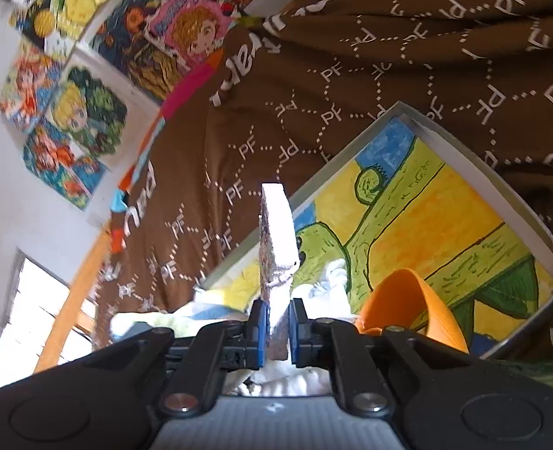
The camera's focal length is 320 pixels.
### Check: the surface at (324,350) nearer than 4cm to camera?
nope

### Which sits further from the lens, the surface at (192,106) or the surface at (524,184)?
That would be the surface at (192,106).

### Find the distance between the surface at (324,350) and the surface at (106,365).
Close to 6.1cm.

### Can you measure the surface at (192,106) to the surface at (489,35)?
~53.0cm

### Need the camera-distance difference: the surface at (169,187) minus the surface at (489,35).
Approximately 38.2cm.

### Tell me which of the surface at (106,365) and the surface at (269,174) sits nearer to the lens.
Looks like the surface at (106,365).

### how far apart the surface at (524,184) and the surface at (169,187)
That's roughly 54.8cm.

